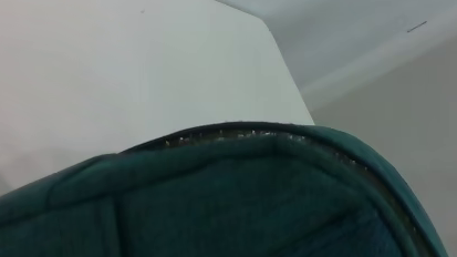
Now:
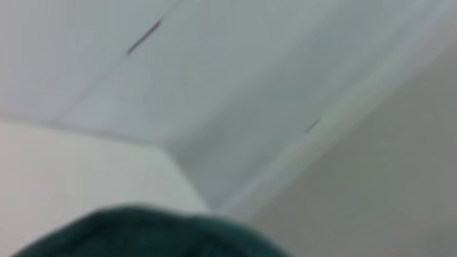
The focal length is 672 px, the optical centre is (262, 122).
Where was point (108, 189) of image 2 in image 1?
[206, 54]
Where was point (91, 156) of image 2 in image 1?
[194, 16]
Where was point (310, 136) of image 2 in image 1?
[412, 36]
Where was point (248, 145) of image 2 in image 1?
[348, 33]
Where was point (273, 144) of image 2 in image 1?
[373, 36]
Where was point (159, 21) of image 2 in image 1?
out of view
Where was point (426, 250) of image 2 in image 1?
out of view
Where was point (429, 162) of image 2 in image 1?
out of view
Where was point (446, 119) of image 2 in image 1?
out of view
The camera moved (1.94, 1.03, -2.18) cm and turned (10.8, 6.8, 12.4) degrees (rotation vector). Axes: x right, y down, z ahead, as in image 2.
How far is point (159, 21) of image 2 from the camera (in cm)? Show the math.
In image 1: out of view, so can't triangulate
Estimated depth: about 60.7 cm
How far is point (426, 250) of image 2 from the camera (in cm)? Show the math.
In image 1: out of view, so can't triangulate
Estimated depth: about 143.5 cm
